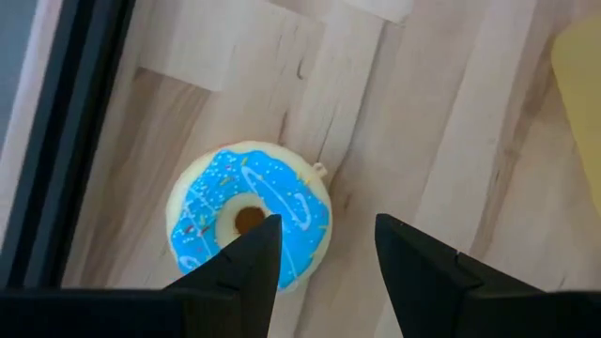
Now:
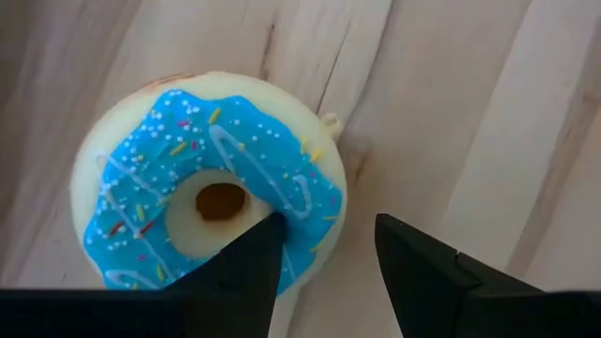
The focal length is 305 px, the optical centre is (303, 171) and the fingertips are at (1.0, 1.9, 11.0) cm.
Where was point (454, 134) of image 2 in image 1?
[412, 179]
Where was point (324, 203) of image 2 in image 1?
[318, 214]
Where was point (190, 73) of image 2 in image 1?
[233, 142]
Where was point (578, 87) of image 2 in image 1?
[500, 144]
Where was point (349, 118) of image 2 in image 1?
[337, 170]
